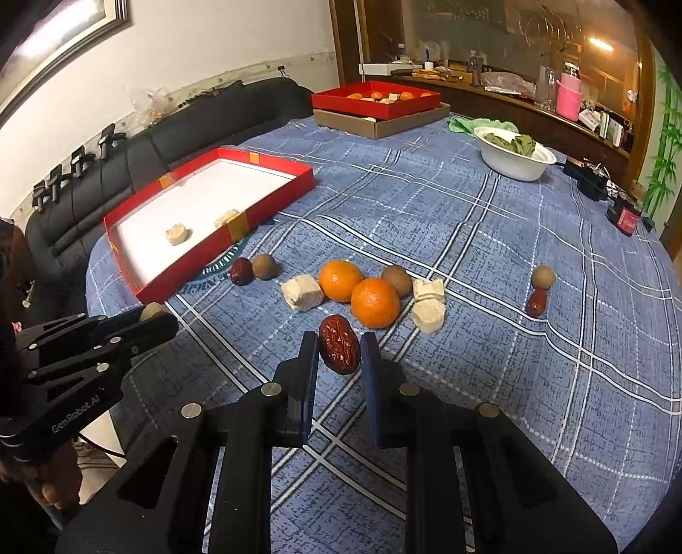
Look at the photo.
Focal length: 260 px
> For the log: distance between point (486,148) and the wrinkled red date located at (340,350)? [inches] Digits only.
15.5
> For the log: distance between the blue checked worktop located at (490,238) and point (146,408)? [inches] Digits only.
13.5
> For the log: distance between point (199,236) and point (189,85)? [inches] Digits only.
53.8
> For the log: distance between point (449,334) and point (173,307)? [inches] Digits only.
9.6
